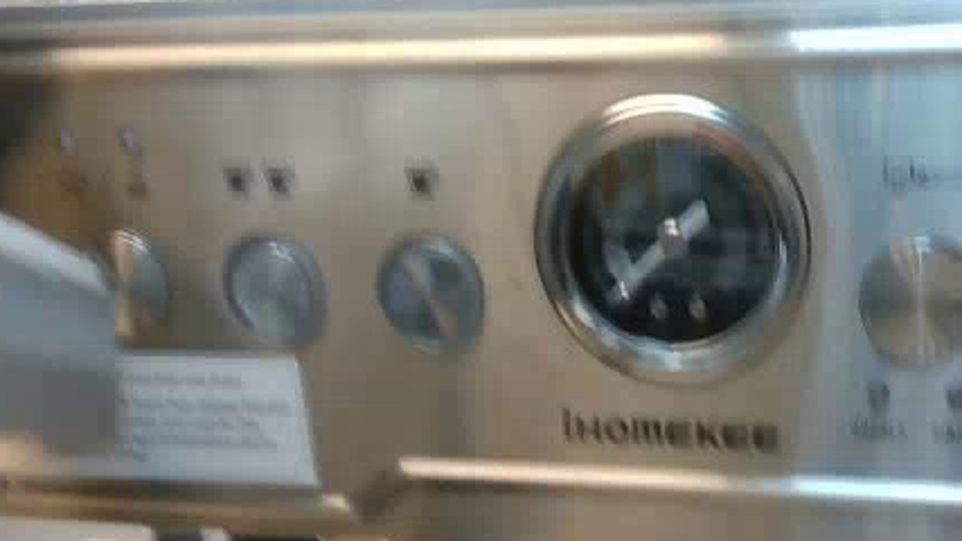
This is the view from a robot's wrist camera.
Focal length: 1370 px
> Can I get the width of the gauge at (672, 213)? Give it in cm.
approx. 4.6 cm
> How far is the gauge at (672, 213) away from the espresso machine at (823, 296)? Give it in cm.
approx. 3.0 cm
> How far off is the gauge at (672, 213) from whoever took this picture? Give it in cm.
approx. 23.6 cm
